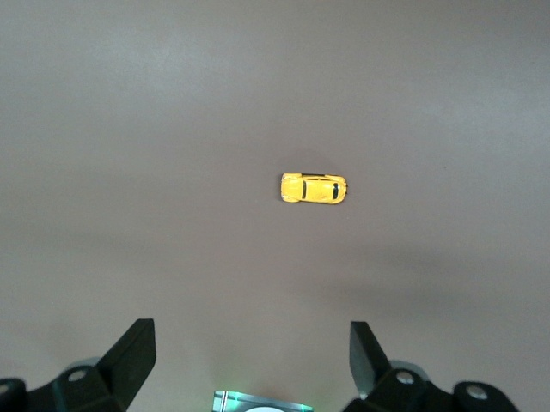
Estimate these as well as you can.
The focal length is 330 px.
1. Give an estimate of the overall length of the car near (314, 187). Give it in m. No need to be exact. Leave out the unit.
0.11
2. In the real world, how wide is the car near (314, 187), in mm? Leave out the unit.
42
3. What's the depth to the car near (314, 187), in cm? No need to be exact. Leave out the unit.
52
